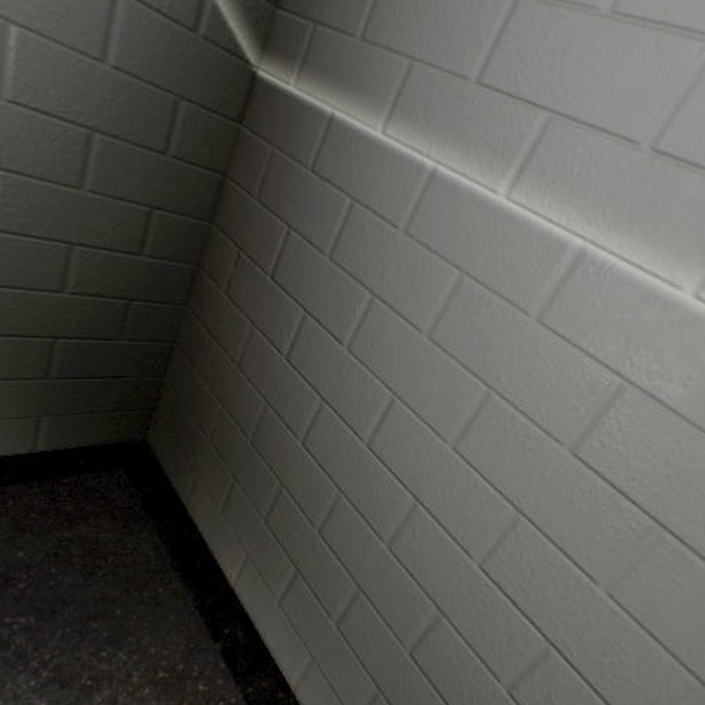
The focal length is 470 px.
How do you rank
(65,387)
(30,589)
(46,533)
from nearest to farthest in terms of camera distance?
1. (30,589)
2. (46,533)
3. (65,387)

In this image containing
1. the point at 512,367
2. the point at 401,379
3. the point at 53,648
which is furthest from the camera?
the point at 53,648

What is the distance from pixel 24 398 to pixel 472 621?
1.61 m

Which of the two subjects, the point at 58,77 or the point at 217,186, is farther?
the point at 217,186

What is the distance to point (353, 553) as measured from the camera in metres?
1.24

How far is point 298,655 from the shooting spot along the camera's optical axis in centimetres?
139

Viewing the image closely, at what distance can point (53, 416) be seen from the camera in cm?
180

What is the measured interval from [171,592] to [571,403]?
4.62ft

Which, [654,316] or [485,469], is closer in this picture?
[654,316]

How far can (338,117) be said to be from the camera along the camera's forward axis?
51.7 inches

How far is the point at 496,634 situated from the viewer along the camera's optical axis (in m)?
0.94

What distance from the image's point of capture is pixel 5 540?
150 cm

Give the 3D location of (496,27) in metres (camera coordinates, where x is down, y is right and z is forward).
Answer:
(-0.65, 0.30, 1.00)

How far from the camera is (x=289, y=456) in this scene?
143 centimetres

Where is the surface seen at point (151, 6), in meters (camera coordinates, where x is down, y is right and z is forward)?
(-0.87, -0.51, 1.33)

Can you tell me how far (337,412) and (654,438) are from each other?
771 mm

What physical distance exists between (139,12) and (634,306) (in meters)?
1.39

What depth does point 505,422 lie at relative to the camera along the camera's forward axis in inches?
37.3

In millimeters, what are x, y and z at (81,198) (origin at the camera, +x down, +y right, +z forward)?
(-435, -774, 1470)

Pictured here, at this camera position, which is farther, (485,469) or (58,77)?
(58,77)

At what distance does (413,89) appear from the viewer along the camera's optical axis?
114 centimetres

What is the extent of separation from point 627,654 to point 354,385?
82 cm

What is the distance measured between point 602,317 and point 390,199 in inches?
23.1
